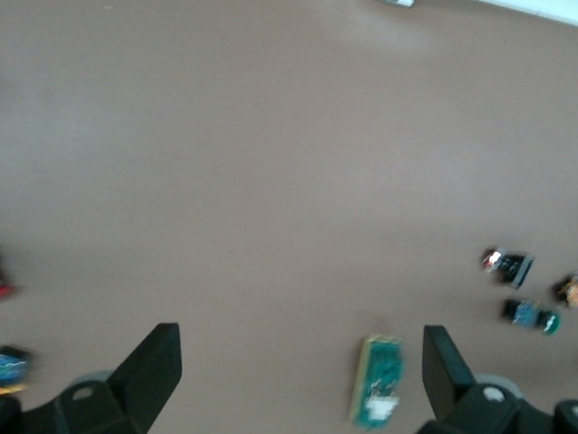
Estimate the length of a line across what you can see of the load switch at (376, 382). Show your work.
Physical span ≈ 5.7 cm
Edge pixels: (356, 378), (395, 386)
Apparent span = sqrt((395 - 356)^2 + (386 - 378)^2) = 40 px
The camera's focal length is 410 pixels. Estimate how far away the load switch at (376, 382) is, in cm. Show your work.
Distance = focal length * physical span / apparent span = 410 * 5.7 / 40 = 58.4 cm
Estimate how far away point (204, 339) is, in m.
0.55
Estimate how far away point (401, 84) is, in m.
0.60
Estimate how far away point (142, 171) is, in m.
0.52
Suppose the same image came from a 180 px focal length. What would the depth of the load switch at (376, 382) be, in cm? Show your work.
Distance = focal length * physical span / apparent span = 180 * 5.7 / 40 = 25.6 cm
